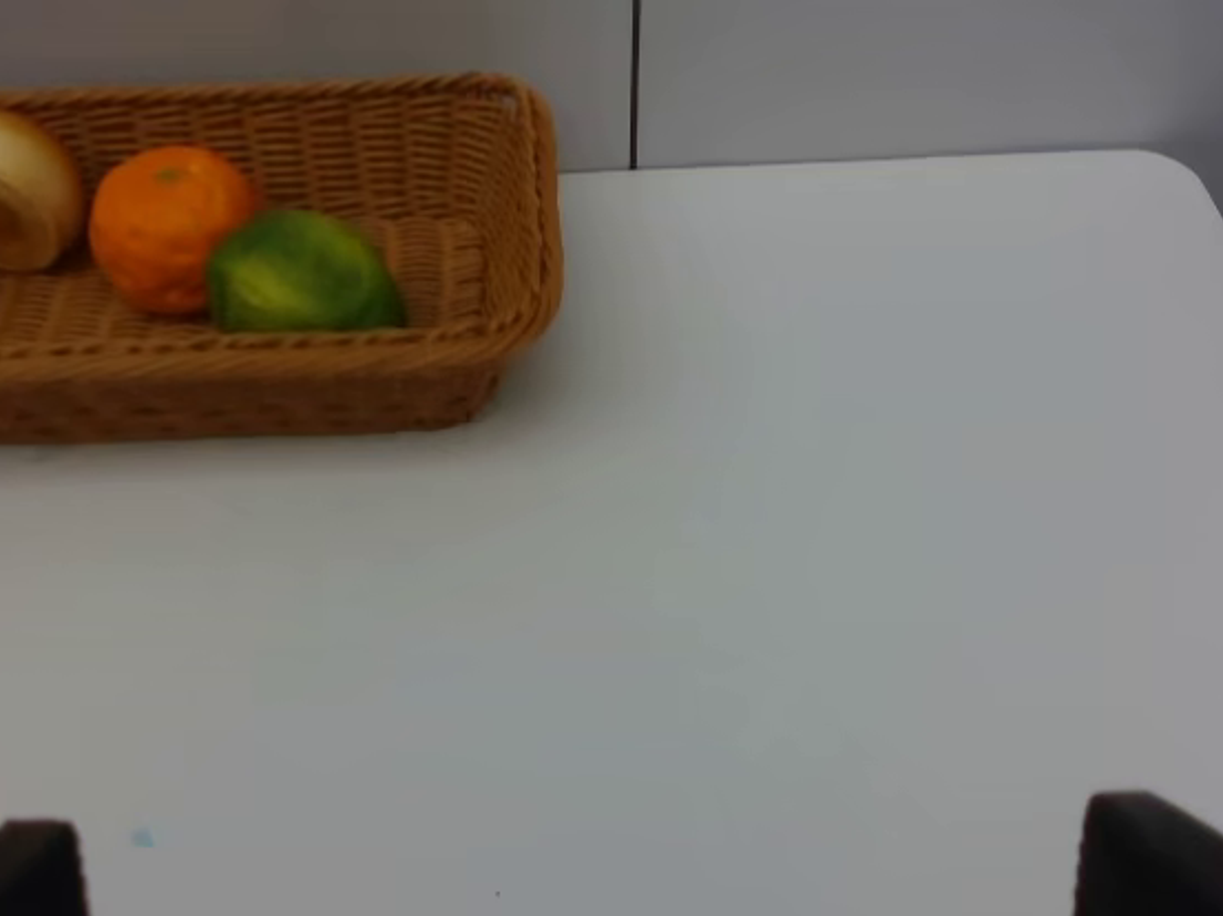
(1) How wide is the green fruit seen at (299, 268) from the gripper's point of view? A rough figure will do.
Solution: 7 cm.
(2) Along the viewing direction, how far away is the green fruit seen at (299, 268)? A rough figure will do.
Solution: 51 cm.
